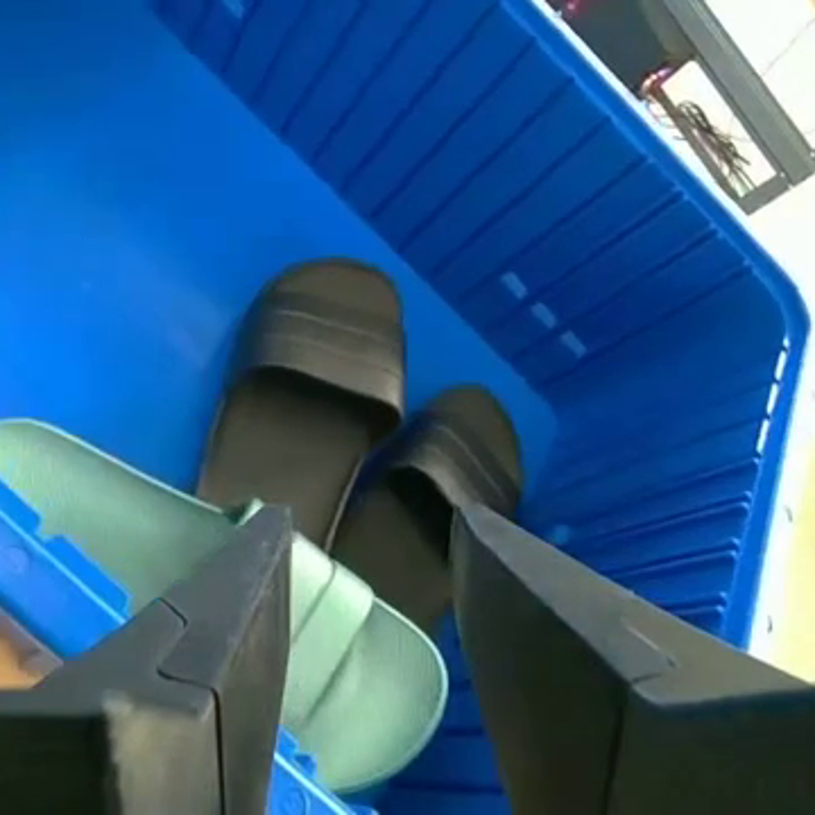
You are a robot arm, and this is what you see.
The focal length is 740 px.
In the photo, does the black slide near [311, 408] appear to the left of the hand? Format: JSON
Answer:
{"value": true}
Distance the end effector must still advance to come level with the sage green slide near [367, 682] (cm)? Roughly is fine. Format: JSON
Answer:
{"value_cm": 19}
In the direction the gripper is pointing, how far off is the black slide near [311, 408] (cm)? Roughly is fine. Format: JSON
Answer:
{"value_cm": 33}
